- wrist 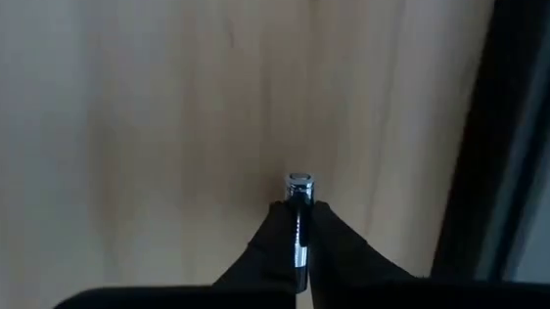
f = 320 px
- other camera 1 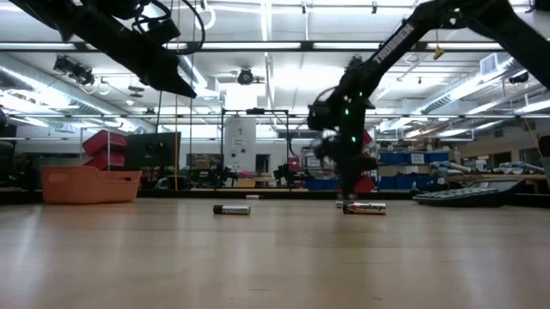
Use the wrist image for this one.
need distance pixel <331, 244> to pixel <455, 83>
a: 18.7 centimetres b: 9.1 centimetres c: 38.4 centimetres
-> b
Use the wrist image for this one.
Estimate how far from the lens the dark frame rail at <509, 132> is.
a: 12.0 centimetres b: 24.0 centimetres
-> a
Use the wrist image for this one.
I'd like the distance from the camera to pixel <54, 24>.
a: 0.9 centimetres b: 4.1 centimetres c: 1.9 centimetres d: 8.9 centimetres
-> d
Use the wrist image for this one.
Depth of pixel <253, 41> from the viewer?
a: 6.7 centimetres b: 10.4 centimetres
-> b
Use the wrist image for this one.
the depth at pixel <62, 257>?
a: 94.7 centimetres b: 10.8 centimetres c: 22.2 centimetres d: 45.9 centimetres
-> b
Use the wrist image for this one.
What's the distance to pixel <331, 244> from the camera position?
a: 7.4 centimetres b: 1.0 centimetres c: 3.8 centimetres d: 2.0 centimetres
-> a
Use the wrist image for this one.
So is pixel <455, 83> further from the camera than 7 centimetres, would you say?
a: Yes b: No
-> a
